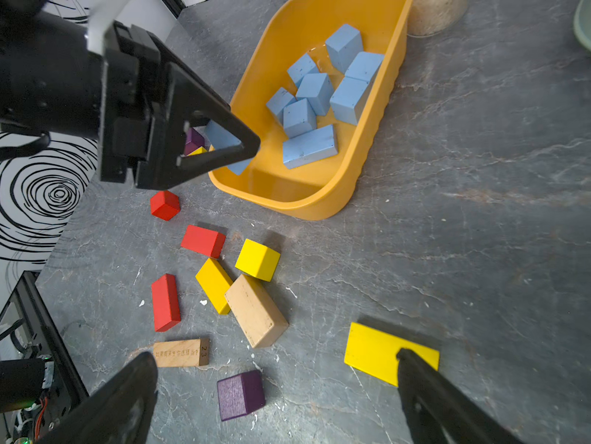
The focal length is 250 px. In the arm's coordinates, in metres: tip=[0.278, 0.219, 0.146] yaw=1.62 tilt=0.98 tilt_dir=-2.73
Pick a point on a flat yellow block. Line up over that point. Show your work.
Flat yellow block: at (374, 350)
Going straight down, the gripper lands at: (350, 353)
Error right in the image ≈ 0.018 m
Error up in the image ≈ 0.002 m
Image right, in the arm's axes = (cos(yaw), sin(yaw)) = (cos(1.62), sin(1.62)) = (-0.049, 0.999)
Image up, in the arm's axes = (-sin(yaw), cos(yaw)) = (-0.999, -0.049)
Move = error right · image right + error up · image up = 0.018 · (-0.049, 0.999) + 0.002 · (-0.999, -0.049) = (-0.003, 0.018) m
New position = tip + move = (0.278, 0.219) + (-0.003, 0.018) = (0.275, 0.237) m
Distance to move = √((-0.003)² + 0.018²) = 0.018 m
Lined up before the move (within 0.02 m)? 0.018 < 0.02, so yes
